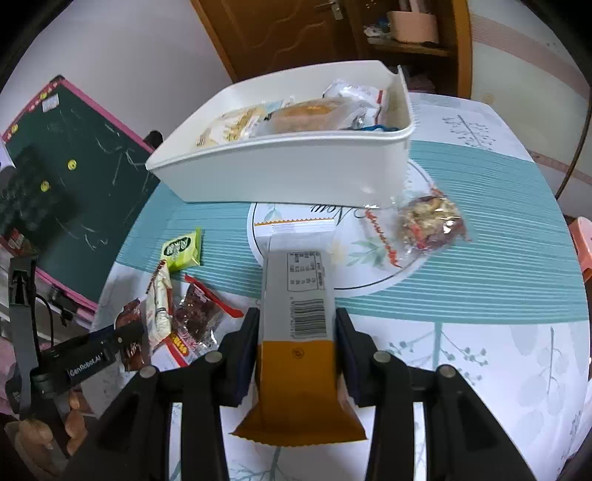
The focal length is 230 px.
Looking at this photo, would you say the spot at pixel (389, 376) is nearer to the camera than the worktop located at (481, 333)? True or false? true
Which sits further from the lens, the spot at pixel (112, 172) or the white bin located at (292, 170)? the spot at pixel (112, 172)
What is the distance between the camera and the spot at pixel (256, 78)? ~30.3 centimeters
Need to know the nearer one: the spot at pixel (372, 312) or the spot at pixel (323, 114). the spot at pixel (372, 312)
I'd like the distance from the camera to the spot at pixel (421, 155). ~22.0 centimeters
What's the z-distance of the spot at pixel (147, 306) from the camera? ~18.7 centimeters
